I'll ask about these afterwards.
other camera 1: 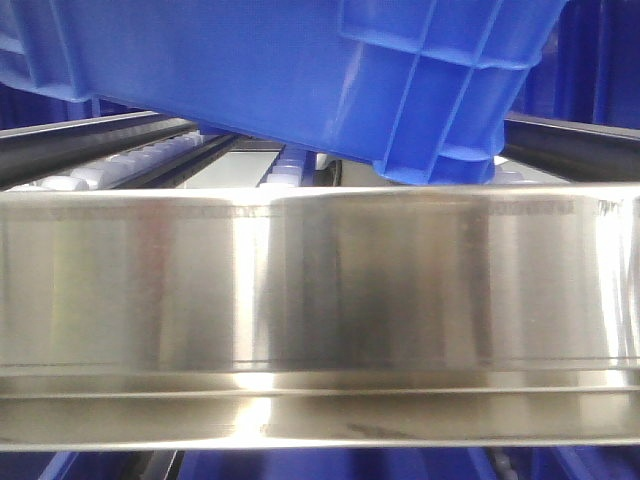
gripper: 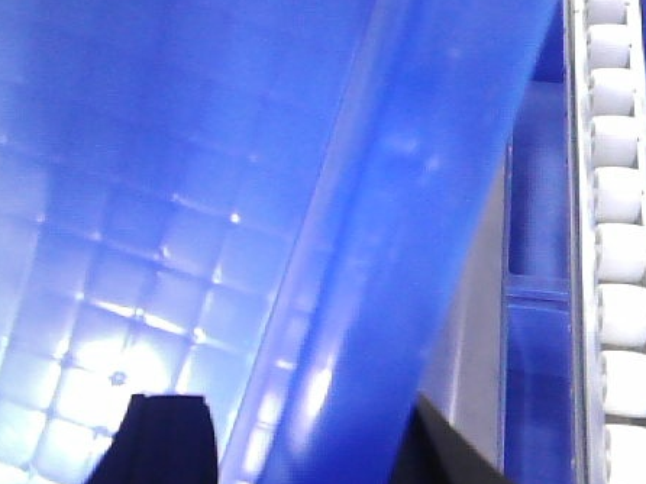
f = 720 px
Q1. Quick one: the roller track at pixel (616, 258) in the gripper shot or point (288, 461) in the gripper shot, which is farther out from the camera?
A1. The roller track at pixel (616, 258) in the gripper shot

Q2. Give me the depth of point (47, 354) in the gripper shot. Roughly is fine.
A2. 25 cm

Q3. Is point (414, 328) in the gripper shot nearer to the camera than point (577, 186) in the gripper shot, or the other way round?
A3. Point (414, 328) in the gripper shot

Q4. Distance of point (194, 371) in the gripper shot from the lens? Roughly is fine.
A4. 25 cm

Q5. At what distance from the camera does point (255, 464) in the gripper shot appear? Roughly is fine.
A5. 24 cm

